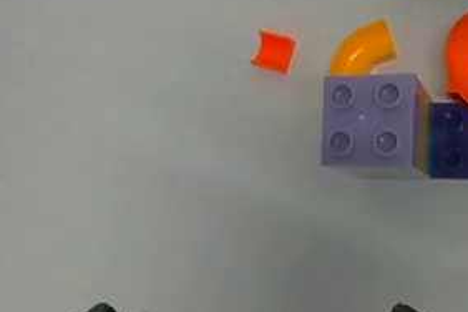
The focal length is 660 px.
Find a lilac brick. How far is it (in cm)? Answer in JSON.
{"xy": [374, 135], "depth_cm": 21.8}
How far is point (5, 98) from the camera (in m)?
0.362
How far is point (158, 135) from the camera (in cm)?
32.7
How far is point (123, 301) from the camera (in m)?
0.334
